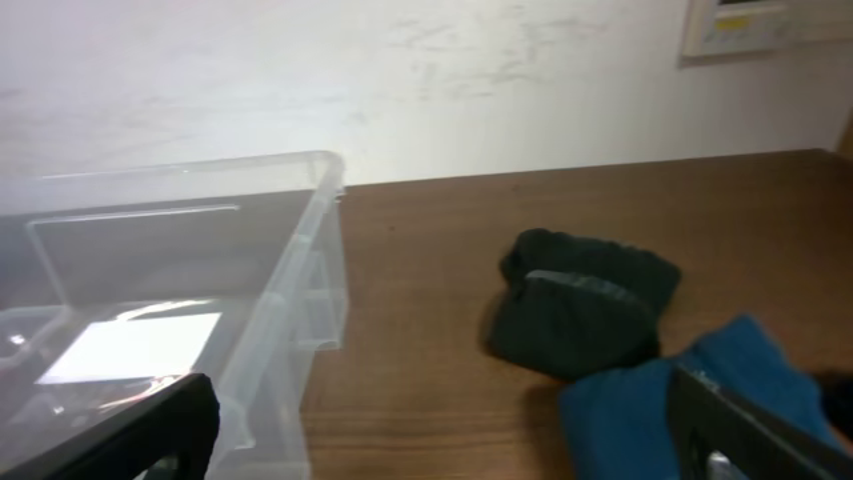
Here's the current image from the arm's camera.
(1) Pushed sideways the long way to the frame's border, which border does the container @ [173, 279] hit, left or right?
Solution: right
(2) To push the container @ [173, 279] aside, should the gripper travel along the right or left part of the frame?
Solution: left
